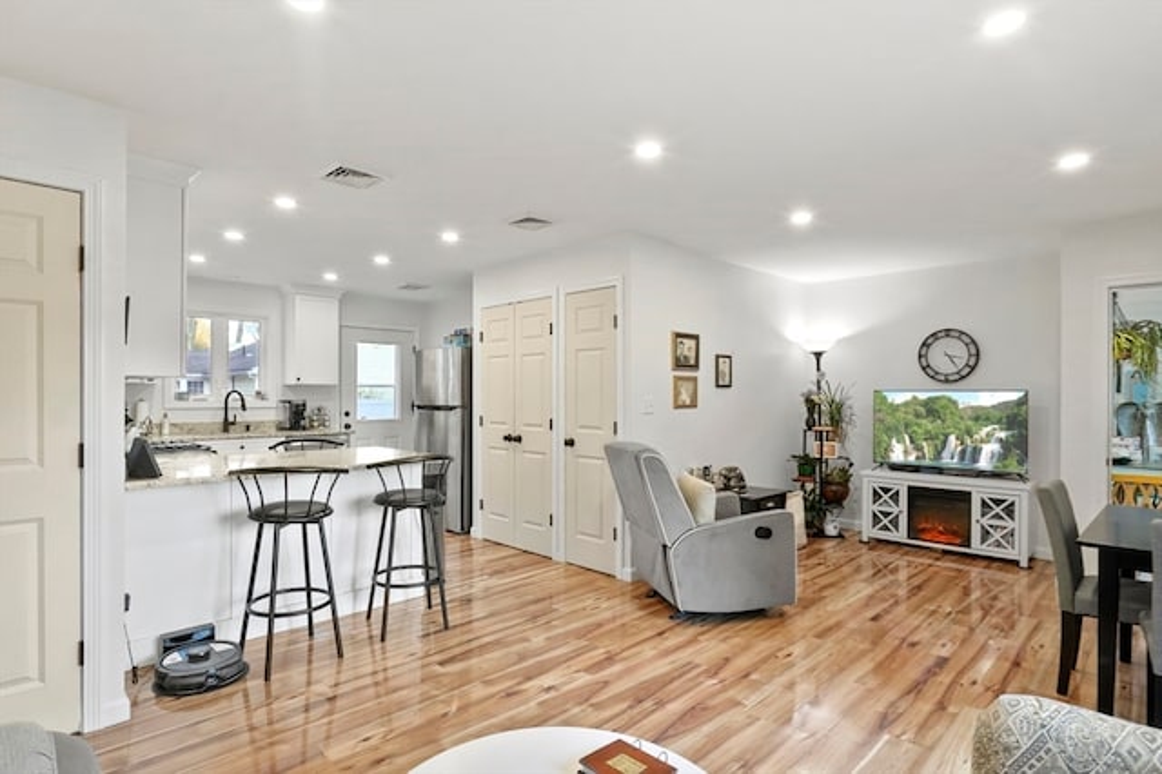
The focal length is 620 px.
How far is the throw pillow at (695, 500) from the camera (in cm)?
378.7
